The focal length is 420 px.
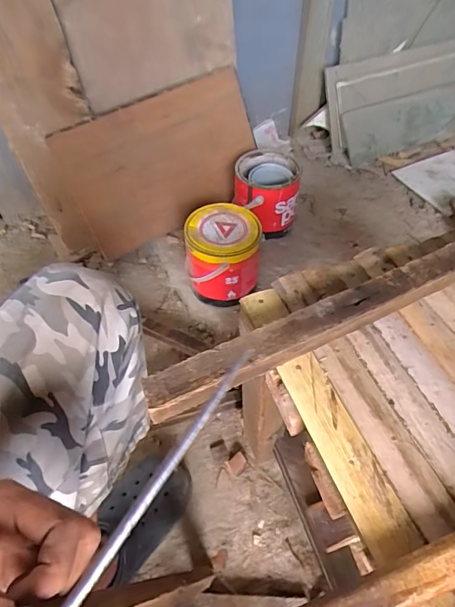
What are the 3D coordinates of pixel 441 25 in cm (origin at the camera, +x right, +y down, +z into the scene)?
(63.8, -83.0, 125.9)

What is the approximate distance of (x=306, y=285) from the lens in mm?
427

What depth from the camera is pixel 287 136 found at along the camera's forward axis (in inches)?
53.19

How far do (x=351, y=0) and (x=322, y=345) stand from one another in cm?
121.2

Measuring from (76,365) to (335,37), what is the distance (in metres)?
1.257

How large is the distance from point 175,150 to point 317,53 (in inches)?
21.93

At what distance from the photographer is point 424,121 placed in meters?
1.283

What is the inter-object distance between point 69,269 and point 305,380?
0.235m

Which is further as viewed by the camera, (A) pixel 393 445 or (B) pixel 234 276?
(B) pixel 234 276

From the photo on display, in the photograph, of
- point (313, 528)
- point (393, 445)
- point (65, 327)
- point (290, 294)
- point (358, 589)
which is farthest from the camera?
point (313, 528)

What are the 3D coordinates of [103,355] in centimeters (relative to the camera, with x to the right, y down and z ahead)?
(-11.2, 4.7, 38.1)

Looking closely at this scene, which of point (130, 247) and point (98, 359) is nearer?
point (98, 359)

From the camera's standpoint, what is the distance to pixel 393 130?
4.127 ft

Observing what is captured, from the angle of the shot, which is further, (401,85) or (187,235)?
(401,85)

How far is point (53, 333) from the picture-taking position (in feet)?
1.170

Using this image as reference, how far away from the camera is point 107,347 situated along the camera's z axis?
1.249 ft

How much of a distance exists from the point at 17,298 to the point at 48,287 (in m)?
0.031

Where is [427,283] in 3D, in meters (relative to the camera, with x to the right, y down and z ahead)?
(0.188, -0.019, 0.397)

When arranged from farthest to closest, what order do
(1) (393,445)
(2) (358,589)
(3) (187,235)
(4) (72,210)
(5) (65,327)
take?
(4) (72,210) → (3) (187,235) → (5) (65,327) → (1) (393,445) → (2) (358,589)

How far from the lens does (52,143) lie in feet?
2.702

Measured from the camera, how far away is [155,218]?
3.323 ft

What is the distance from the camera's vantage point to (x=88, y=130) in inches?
33.69

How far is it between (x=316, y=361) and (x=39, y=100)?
27.57 inches
